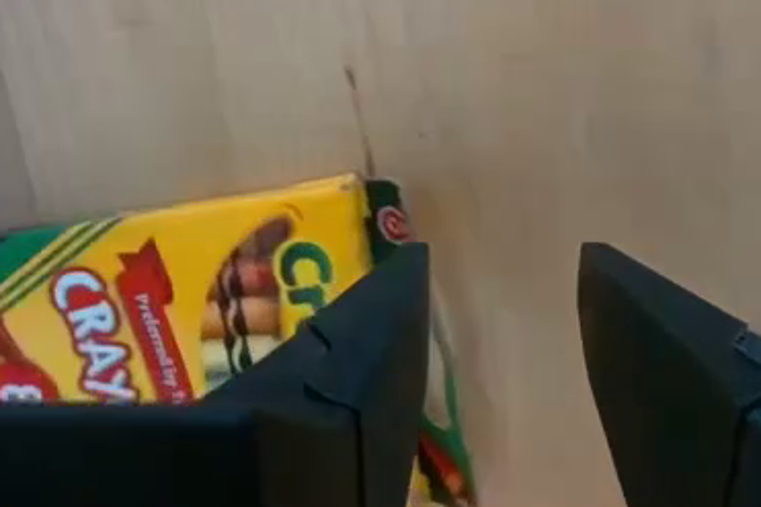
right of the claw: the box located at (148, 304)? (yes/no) no
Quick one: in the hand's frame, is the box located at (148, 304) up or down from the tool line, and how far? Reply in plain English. Offset is 0.6 inches down.
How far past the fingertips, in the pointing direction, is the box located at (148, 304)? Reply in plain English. Approximately 0.5 inches.
